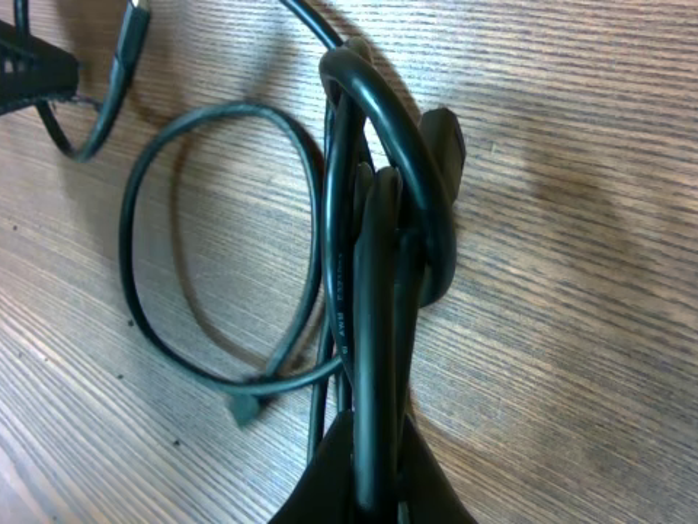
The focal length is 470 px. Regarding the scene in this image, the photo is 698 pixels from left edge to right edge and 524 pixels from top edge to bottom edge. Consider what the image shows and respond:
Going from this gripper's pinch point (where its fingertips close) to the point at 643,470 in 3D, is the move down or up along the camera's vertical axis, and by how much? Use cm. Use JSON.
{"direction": "down", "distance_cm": 2.3}

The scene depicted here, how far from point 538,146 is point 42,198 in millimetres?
286

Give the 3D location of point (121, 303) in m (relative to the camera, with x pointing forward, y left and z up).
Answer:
(0.257, 0.120, -0.022)

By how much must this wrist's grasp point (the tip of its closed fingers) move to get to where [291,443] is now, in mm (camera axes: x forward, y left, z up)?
(104, 29, -41)

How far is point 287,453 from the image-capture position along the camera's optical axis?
7.90 inches

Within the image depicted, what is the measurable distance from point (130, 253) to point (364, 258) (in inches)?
7.95

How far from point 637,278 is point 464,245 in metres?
0.049

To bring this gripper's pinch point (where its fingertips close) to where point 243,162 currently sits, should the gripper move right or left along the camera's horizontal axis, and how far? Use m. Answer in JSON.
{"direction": "left", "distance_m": 0.049}

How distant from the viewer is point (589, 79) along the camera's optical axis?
123mm

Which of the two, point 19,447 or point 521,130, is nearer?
point 521,130

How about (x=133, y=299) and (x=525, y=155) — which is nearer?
(x=525, y=155)

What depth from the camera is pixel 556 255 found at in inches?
5.22

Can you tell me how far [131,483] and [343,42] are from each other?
25.9 centimetres

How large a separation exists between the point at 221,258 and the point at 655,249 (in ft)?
0.538

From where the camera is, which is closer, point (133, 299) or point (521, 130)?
point (521, 130)

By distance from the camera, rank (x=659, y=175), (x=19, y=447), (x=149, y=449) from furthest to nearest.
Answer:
(x=19, y=447), (x=149, y=449), (x=659, y=175)

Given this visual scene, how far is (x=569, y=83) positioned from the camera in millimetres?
126

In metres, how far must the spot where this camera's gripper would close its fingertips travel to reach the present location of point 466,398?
0.067

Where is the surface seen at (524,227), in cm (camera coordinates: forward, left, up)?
(13.7, -5.2, 1.0)

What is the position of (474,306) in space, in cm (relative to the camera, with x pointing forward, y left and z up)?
(14.8, -4.0, -1.4)

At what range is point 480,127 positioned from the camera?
141 mm

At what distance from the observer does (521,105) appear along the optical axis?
0.134m

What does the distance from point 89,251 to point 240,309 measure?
0.119 metres

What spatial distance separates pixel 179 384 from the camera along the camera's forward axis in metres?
0.237

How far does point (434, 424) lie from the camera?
0.160 metres

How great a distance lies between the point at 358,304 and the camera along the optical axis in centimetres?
7.3

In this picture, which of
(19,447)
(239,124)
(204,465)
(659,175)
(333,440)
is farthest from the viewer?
(19,447)
